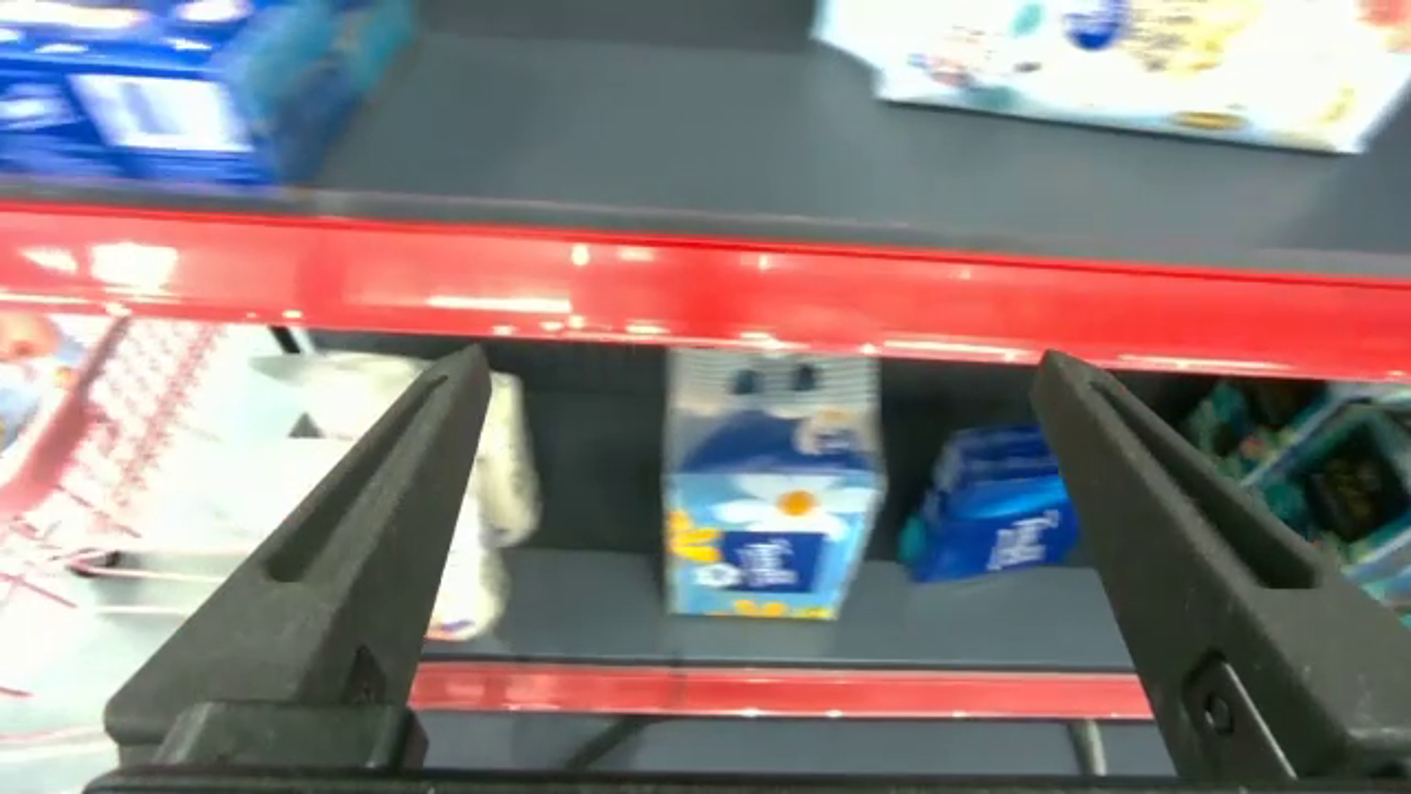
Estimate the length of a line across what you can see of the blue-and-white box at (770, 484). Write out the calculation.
Actual size ≈ 14.1 cm
Edges: (665, 481), (883, 488)
Apparent size = √((883 − 665)² + (488 − 481)²) = 218 px
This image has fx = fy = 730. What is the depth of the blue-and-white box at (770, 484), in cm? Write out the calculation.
Depth = focal length × actual size ÷ apparent size = 730 × 14.1 ÷ 218 = 47.2 cm
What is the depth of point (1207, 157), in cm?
32.0
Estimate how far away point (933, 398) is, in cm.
74.6
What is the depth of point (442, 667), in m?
0.572
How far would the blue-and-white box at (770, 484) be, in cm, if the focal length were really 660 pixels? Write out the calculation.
Depth = focal length × actual size ÷ apparent size = 660 × 14.1 ÷ 218 = 42.7 cm
